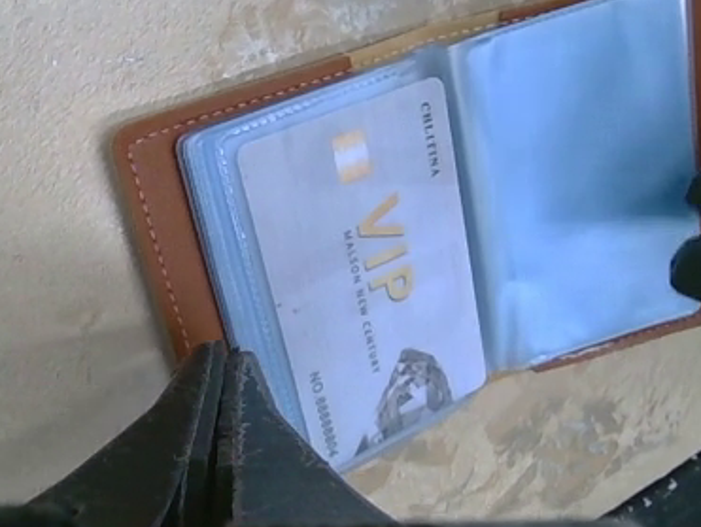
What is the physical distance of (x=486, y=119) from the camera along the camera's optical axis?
0.18 meters

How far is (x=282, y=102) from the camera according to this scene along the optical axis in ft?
0.50

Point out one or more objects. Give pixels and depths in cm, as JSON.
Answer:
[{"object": "pale silvery-grey VIP credit card", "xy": [367, 272], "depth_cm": 17.4}]

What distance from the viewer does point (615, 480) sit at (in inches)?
10.84

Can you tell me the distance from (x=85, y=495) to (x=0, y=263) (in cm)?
8.0

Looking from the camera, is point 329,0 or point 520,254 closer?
point 329,0

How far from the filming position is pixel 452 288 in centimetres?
18.9

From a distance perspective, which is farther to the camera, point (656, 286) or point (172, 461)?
point (656, 286)

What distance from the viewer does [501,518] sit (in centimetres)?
24.1

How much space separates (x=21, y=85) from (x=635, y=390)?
0.22 m

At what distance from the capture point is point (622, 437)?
0.27 meters

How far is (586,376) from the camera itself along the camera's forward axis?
0.25 meters

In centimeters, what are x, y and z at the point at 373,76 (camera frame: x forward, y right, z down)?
(16.2, 0.5, -4.1)

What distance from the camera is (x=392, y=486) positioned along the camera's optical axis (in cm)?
21.4

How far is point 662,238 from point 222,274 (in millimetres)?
123

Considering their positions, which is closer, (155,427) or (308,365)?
(155,427)

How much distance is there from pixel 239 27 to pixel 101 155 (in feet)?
0.13

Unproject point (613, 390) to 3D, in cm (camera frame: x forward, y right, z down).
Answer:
(26.1, 8.8, 4.3)
